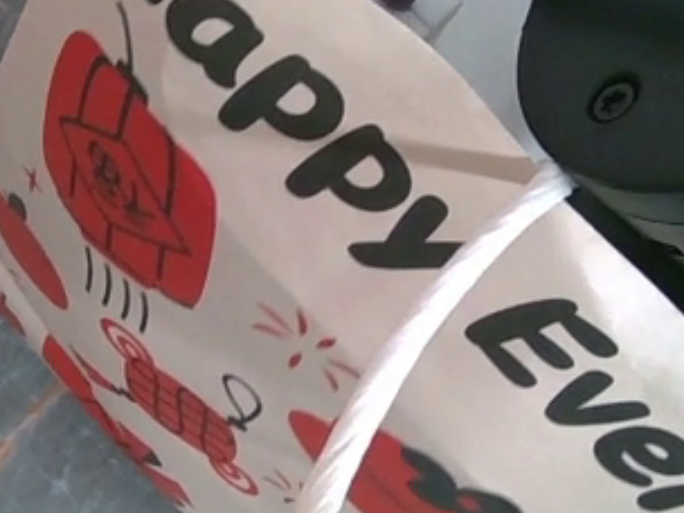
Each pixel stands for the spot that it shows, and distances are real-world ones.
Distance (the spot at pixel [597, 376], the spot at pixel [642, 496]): 2.7 cm.
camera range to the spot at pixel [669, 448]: 13.3 cm.
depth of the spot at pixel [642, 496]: 14.3 cm.
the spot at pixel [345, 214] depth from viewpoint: 13.3 cm.
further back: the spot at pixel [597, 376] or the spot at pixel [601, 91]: The spot at pixel [597, 376].
